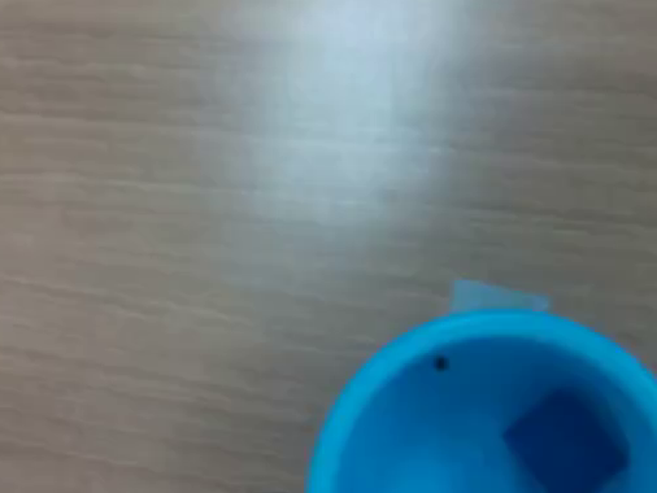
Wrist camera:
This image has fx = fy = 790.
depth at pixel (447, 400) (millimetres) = 271
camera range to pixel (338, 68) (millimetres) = 288
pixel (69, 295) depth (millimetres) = 296
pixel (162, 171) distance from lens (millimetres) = 294
